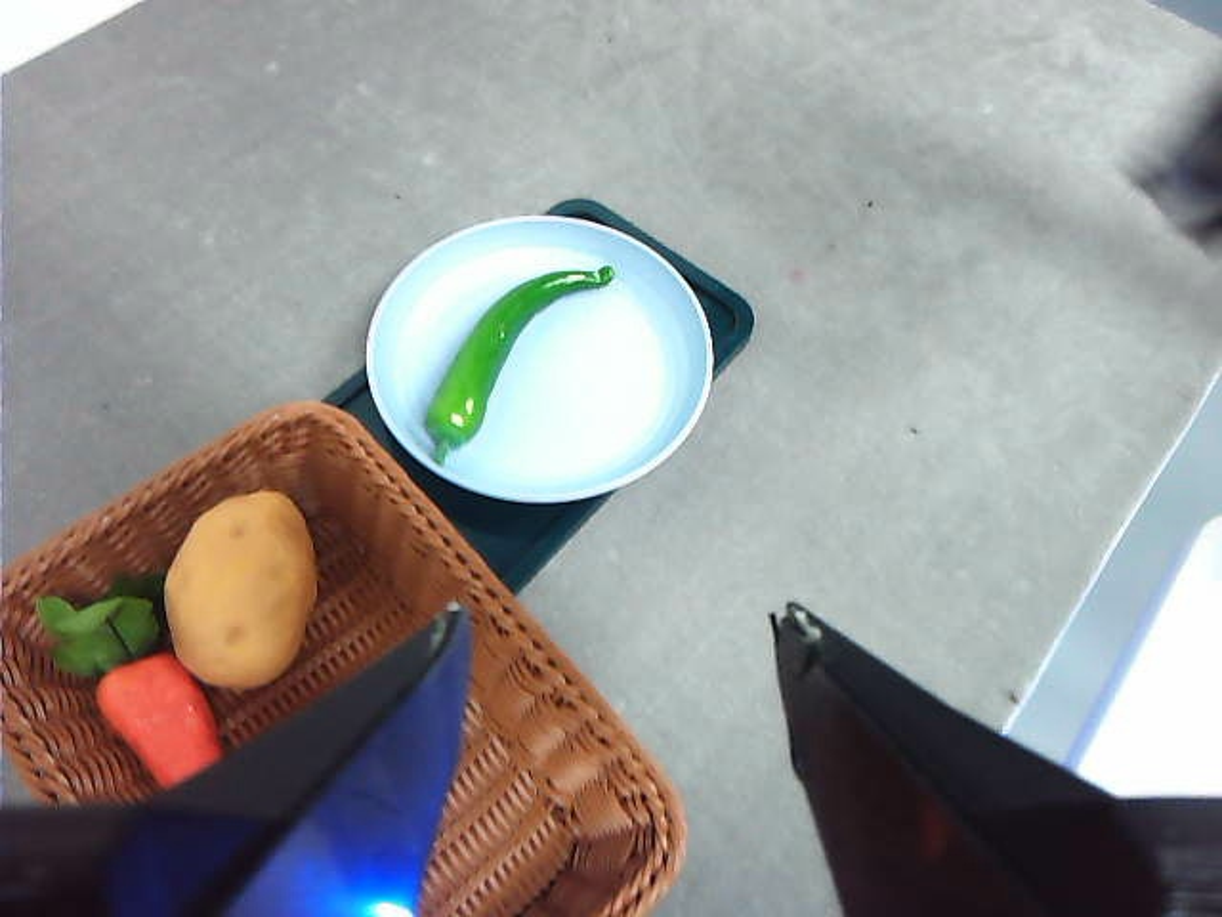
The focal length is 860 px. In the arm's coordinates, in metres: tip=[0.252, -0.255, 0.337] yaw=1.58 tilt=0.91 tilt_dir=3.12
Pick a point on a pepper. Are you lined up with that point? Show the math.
Pepper: pixel (455, 411)
Going straight down, the gripper lands at: (603, 880)
Offset right in the picture ≈ -0.085 m
Offset up in the picture ≈ 0.236 m
Picture right, in the arm's axes = (cos(yaw), sin(yaw)) = (cos(1.58), sin(1.58)) = (-0.009, 1.000)
Picture up, in the arm's axes = (-sin(yaw), cos(yaw)) = (-1.000, -0.009)
Move = offset right * picture right + offset up * picture up = -0.085 * (-0.009, 1.000) + 0.236 * (-1.000, -0.009) = (-0.235, -0.087) m
New position = tip + move = (0.252, -0.255) + (-0.235, -0.087) = (0.017, -0.342) m
Length of the move = sqrt((-0.235)^2 + (-0.087)^2) = 0.251 m
Lined up (within 0.02 m)? 0.251 >= 0.02, so no
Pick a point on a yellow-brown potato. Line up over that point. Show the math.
Yellow-brown potato: pixel (243, 577)
Going straight down, the gripper lands at: (603, 880)
Offset right in the picture ≈ -0.161 m
Offset up in the picture ≈ 0.117 m
Picture right, in the arm's axes = (cos(yaw), sin(yaw)) = (cos(1.58), sin(1.58)) = (-0.009, 1.000)
Picture up, in the arm's axes = (-sin(yaw), cos(yaw)) = (-1.000, -0.009)
Move = offset right * picture right + offset up * picture up = -0.161 * (-0.009, 1.000) + 0.117 * (-1.000, -0.009) = (-0.116, -0.162) m
New position = tip + move = (0.252, -0.255) + (-0.116, -0.162) = (0.136, -0.417) m
Length of the move = sqrt((-0.116)^2 + (-0.162)^2) = 0.199 m
Lined up to begin with (within 0.02 m)? 0.199 >= 0.02, so no
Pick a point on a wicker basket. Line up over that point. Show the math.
Wicker basket: pixel (562, 822)
Going straight down, the gripper lands at: (603, 880)
Offset right in the picture ≈ -0.019 m
Offset up in the picture ≈ 0.028 m
Picture right, in the arm's axes = (cos(yaw), sin(yaw)) = (cos(1.58), sin(1.58)) = (-0.009, 1.000)
Picture up, in the arm's axes = (-sin(yaw), cos(yaw)) = (-1.000, -0.009)
Move = offset right * picture right + offset up * picture up = -0.019 * (-0.009, 1.000) + 0.028 * (-1.000, -0.009) = (-0.028, -0.019) m
New position = tip + move = (0.252, -0.255) + (-0.028, -0.019) = (0.224, -0.274) m
Length of the move = sqrt((-0.028)^2 + (-0.019)^2) = 0.034 m
Lined up to begin with (within 0.02 m)? 0.034 >= 0.02, so no
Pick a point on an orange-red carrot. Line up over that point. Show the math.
Orange-red carrot: pixel (149, 698)
Going straight down, the gripper lands at: (603, 880)
Offset right in the picture ≈ -0.194 m
Offset up in the picture ≈ 0.069 m
Picture right, in the arm's axes = (cos(yaw), sin(yaw)) = (cos(1.58), sin(1.58)) = (-0.009, 1.000)
Picture up, in the arm's axes = (-sin(yaw), cos(yaw)) = (-1.000, -0.009)
Move = offset right * picture right + offset up * picture up = -0.194 * (-0.009, 1.000) + 0.069 * (-1.000, -0.009) = (-0.067, -0.195) m
New position = tip + move = (0.252, -0.255) + (-0.067, -0.195) = (0.185, -0.450) m
Length of the move = sqrt((-0.067)^2 + (-0.195)^2) = 0.206 m
Lined up to begin with (within 0.02 m)? 0.206 >= 0.02, so no
